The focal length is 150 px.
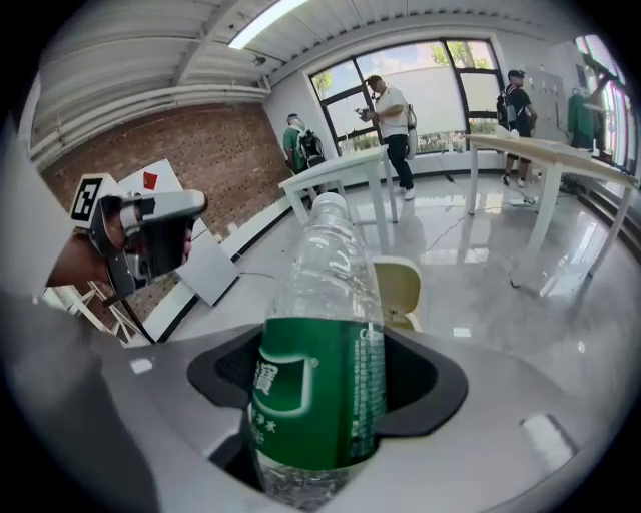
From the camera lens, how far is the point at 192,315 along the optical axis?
1.234 metres

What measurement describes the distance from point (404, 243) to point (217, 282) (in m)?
1.794

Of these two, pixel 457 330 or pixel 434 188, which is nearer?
pixel 457 330

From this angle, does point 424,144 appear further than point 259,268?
Yes

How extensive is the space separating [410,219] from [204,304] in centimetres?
234.8

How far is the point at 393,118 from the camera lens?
1.340 meters

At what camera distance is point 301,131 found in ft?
5.627

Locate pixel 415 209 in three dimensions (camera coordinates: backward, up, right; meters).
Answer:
(-1.540, 0.475, 0.998)

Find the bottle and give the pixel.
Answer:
(317, 387)

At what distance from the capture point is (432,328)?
63.7 cm

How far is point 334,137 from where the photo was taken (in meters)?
2.607

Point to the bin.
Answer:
(403, 289)

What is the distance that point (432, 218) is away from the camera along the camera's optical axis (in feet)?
4.293

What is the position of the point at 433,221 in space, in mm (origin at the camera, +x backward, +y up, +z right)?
(-1269, 288, 1022)

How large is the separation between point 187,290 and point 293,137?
2.327m

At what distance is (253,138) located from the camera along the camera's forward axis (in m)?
2.188

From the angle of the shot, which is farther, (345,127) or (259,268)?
(345,127)

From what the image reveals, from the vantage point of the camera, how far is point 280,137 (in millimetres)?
2634

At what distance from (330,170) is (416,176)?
2493 millimetres
